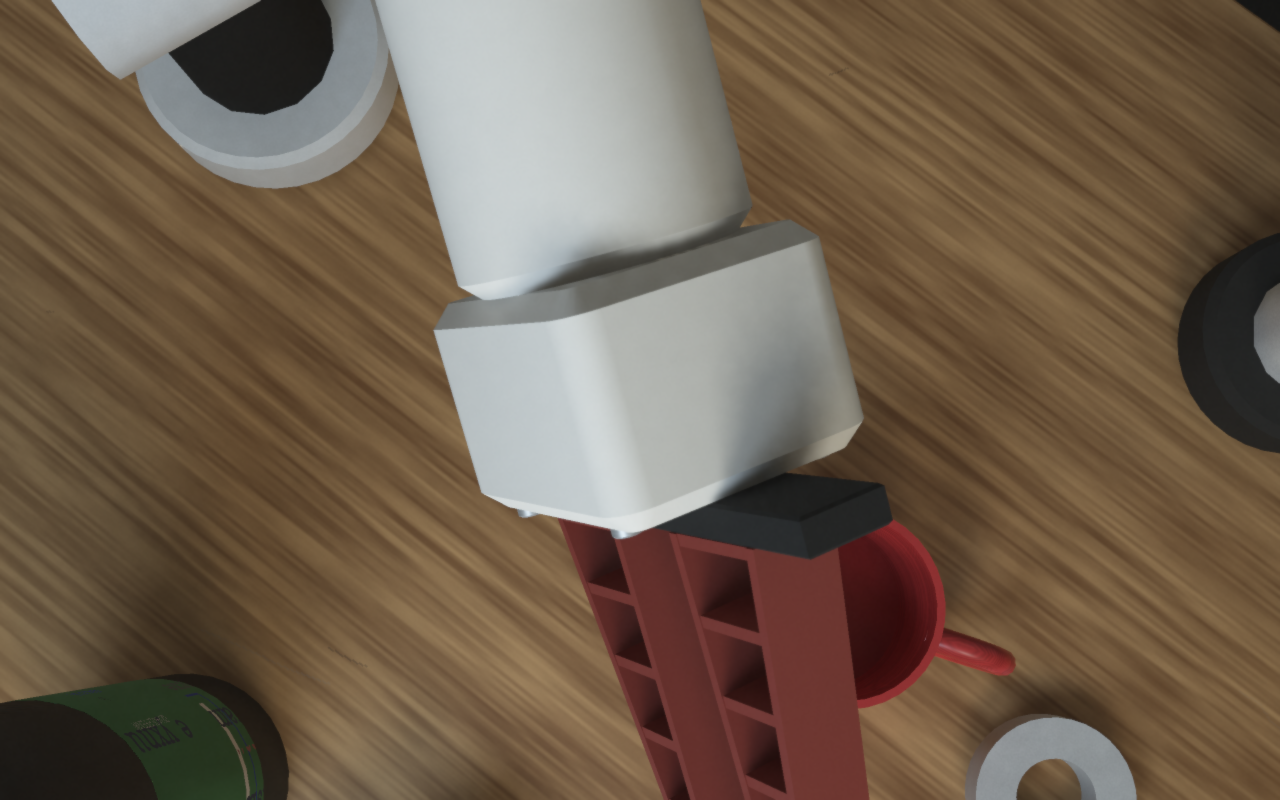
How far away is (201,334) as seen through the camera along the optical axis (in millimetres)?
606

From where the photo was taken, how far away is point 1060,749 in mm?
564

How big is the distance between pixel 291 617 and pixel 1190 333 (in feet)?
1.292

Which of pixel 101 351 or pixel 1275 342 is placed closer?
pixel 1275 342

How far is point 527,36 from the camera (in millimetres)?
193

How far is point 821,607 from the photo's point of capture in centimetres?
20.5

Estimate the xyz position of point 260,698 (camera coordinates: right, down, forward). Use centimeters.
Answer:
(-15.7, 12.4, 58.5)

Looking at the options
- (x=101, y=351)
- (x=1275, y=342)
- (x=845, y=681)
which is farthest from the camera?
(x=101, y=351)

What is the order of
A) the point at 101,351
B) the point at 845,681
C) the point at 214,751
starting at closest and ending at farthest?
the point at 845,681
the point at 214,751
the point at 101,351

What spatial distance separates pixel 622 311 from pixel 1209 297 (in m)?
0.453

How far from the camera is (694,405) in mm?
197

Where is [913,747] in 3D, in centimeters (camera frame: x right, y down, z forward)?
(11.3, 14.4, 58.3)

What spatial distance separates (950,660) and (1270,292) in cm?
19.7

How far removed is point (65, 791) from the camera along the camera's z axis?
1.218ft

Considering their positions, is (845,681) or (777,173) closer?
(845,681)

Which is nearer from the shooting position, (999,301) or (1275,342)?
(1275,342)

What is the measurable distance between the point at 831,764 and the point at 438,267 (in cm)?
43.0

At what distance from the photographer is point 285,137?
0.582m

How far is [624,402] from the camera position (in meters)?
0.192

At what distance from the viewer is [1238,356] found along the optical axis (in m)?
0.571

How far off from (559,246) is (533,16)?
0.031 metres

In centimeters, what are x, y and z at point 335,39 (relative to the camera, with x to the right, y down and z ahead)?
(-12.7, -15.0, 58.8)

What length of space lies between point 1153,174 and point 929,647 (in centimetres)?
24.8
